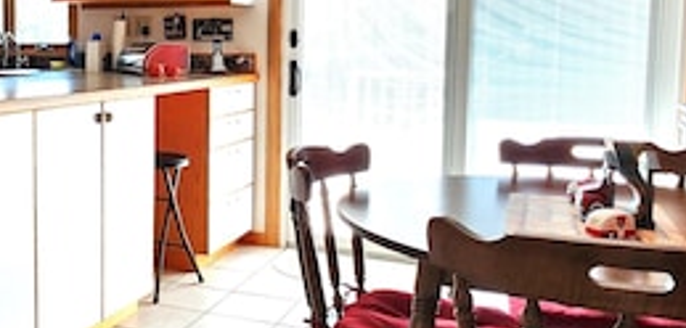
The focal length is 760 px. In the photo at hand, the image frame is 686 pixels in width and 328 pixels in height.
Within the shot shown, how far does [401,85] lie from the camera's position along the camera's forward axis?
3.98m

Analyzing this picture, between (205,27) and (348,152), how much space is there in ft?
7.04

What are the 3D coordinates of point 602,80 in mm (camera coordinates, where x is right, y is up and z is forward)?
(1115, 390, 3768)

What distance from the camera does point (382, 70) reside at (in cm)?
399

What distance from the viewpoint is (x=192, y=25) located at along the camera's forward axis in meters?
4.05

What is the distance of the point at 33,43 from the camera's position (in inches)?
175

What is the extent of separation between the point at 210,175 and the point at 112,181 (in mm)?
888

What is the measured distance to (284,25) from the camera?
400 cm

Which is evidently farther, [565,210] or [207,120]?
[207,120]

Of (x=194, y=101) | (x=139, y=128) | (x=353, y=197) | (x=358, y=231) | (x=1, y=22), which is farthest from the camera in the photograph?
(x=1, y=22)

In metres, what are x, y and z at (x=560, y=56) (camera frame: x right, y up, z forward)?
(0.95, 0.51, 3.80)

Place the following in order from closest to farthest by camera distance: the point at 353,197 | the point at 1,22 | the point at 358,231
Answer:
the point at 358,231, the point at 353,197, the point at 1,22

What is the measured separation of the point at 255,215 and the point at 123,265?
138 centimetres

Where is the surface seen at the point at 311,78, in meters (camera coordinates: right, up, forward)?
(-0.19, 0.46, 4.08)

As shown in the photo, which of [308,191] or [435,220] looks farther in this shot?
[308,191]

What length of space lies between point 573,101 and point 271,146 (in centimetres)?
145

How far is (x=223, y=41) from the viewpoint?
13.2 feet

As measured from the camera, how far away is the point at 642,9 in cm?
368

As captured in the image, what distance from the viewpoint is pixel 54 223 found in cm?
239

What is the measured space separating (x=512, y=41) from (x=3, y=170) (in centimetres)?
255

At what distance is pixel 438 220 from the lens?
1165 millimetres

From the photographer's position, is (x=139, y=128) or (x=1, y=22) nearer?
(x=139, y=128)

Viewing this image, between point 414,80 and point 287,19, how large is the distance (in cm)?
72
